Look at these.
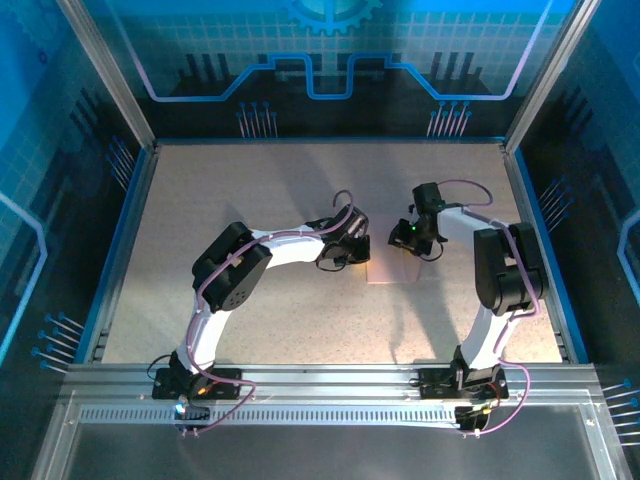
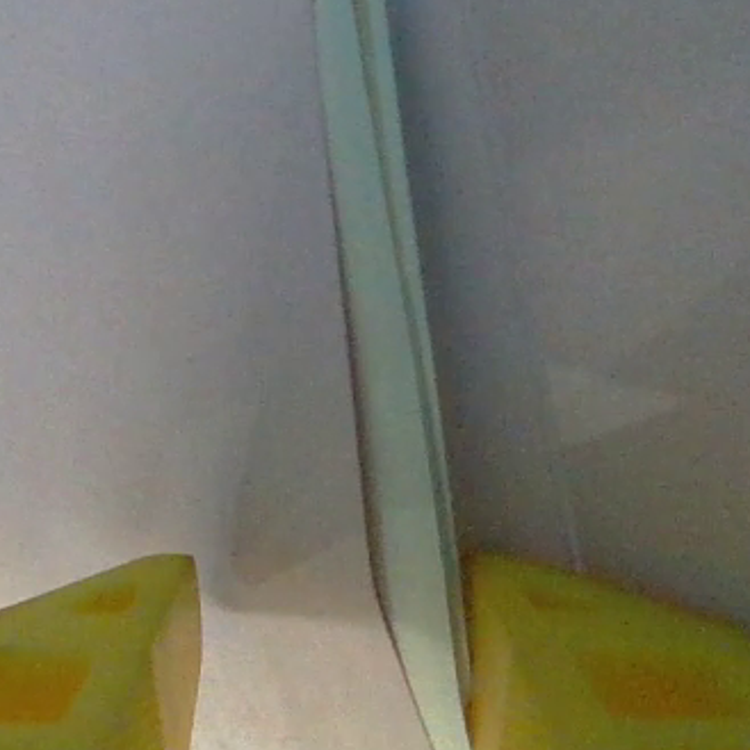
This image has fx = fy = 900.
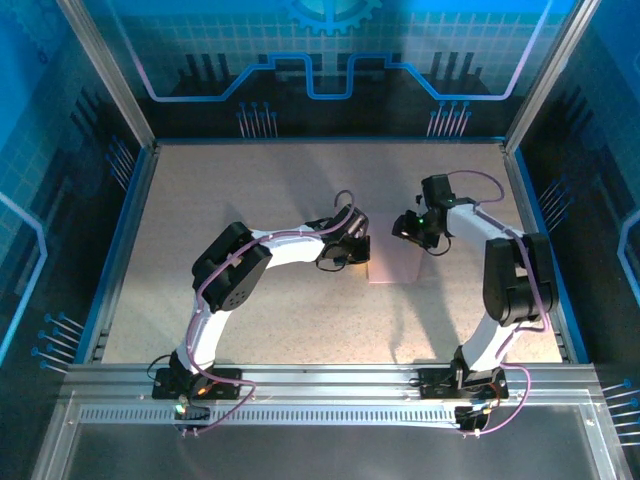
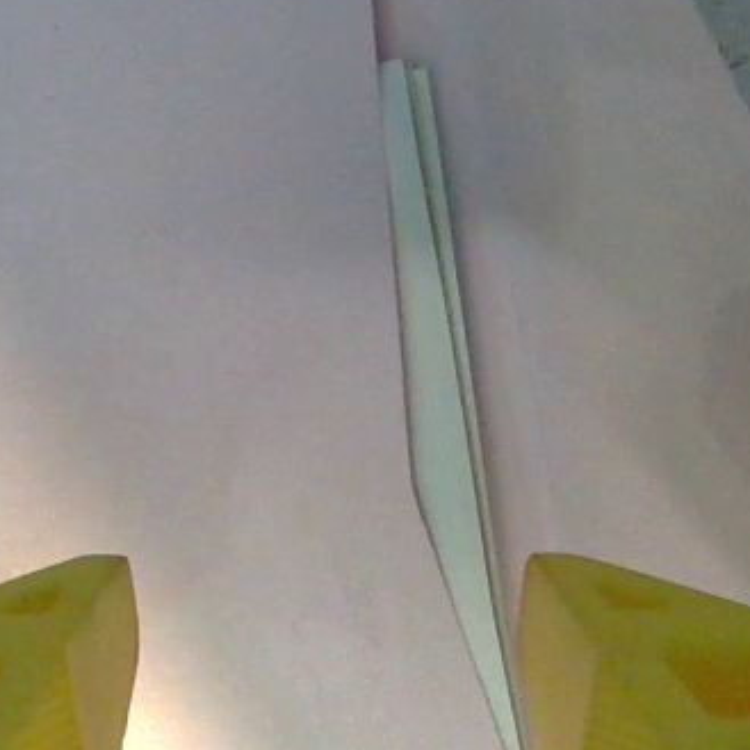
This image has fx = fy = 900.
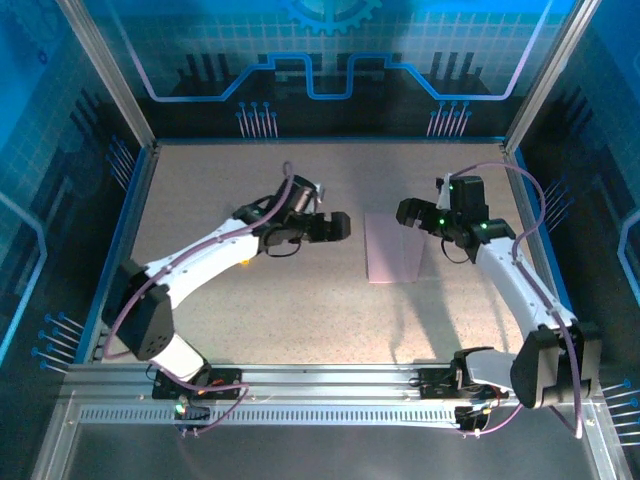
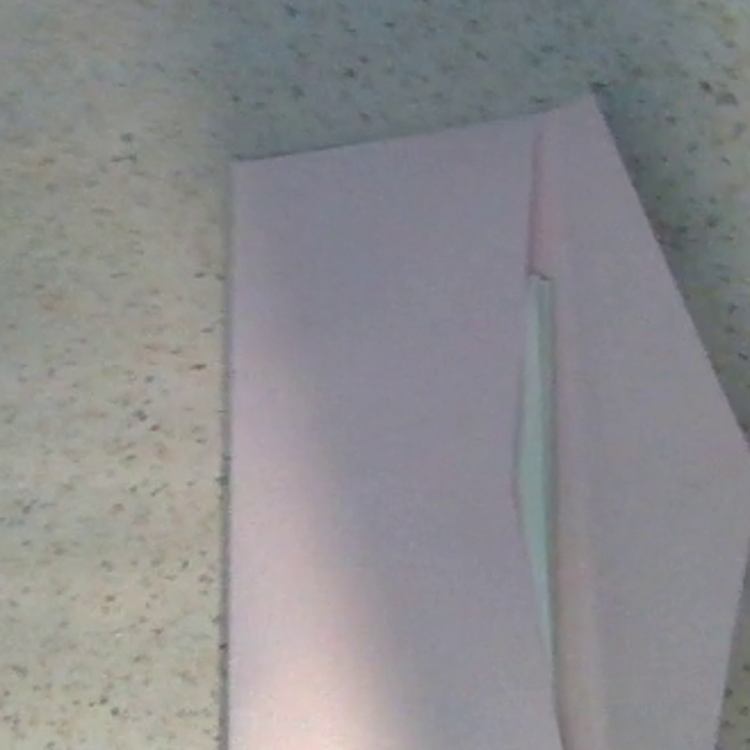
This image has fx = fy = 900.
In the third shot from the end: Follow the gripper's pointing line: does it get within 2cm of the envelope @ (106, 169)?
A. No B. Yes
A

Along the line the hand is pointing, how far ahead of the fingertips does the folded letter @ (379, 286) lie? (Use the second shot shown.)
0.6cm

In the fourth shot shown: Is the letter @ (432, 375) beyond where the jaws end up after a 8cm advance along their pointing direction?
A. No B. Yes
A

